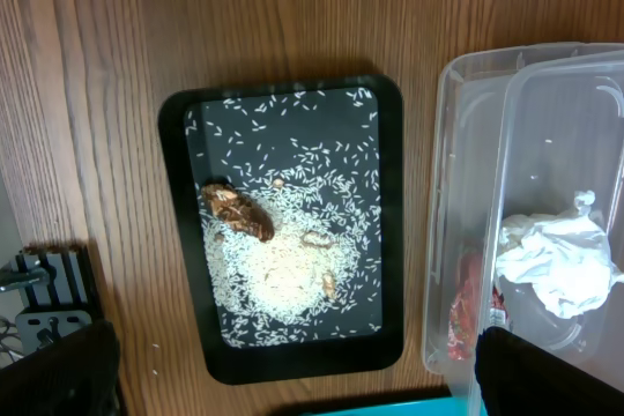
Q1. the tissue or the brown scrap at [237, 212] closer to fingers
A1. the brown scrap

Q2. From the end effector's own viewpoint, up or down to point at the black tray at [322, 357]?
A2. down

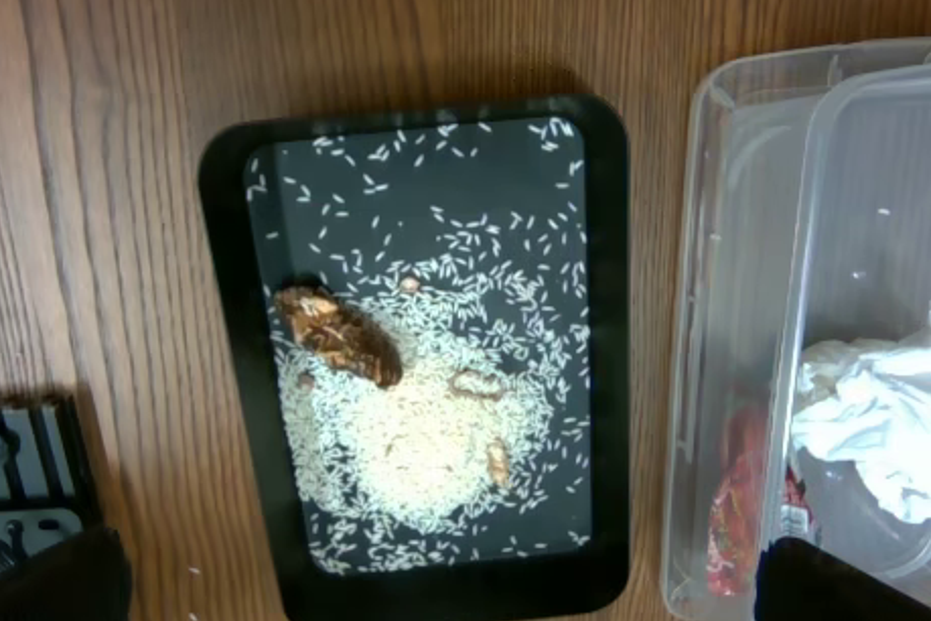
Q3. the tissue or the brown scrap at [333, 329] closer to fingers
A3. the brown scrap

Q4. From the end effector's own viewpoint, up or down to point at the black tray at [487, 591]?
A4. down

